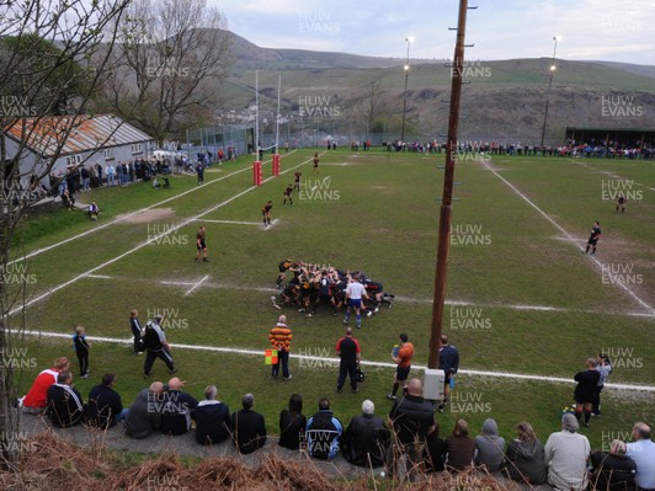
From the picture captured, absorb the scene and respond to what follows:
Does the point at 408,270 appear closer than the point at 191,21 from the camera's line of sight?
Yes

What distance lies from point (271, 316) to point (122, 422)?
6.47 metres

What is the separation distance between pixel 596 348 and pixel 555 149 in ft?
190

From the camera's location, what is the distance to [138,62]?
40.9 meters

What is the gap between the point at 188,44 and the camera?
151 feet

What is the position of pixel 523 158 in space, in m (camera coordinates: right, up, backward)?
(24.25, 10.79, -59.63)

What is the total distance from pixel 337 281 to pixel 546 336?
6096 millimetres

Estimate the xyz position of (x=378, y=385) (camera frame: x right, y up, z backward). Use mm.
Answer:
(1150, -3159, -10872)

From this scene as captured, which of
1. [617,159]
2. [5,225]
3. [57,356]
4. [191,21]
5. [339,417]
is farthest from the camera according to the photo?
[617,159]

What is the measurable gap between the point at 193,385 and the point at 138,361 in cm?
202

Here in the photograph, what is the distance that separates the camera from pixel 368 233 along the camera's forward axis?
23729 millimetres

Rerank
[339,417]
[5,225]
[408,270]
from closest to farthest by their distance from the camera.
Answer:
[5,225], [339,417], [408,270]

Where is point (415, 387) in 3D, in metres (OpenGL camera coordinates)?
(1.41, -2.26, -7.73)

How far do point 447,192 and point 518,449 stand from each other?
14.6 ft

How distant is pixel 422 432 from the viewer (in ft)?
24.4

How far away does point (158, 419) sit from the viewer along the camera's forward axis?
26.4 feet

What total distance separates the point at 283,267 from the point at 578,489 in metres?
11.1

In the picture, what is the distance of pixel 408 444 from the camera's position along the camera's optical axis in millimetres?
6743

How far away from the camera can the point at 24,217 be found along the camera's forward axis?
517 centimetres

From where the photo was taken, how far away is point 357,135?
243ft

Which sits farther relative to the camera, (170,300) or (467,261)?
(467,261)

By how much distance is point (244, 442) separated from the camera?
7484mm

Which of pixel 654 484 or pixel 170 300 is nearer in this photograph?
pixel 654 484
